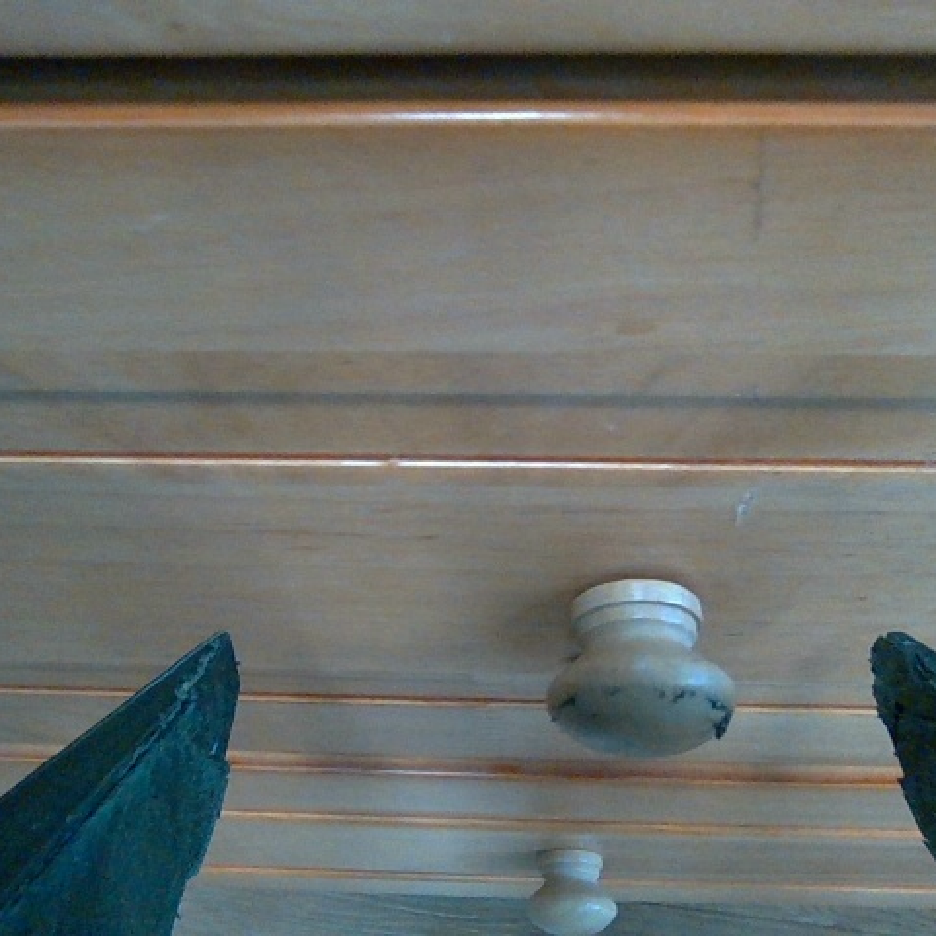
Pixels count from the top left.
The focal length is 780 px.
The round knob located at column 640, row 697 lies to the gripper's right.
